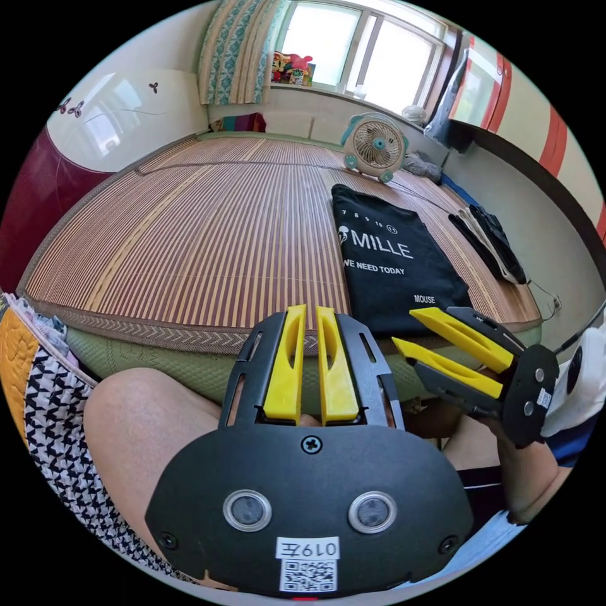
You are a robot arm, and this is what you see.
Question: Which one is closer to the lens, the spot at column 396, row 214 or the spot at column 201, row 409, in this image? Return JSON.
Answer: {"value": "spot at column 201, row 409"}

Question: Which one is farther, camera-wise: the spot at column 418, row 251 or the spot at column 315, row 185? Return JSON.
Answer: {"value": "spot at column 315, row 185"}

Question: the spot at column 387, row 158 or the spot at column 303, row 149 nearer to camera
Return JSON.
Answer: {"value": "spot at column 387, row 158"}

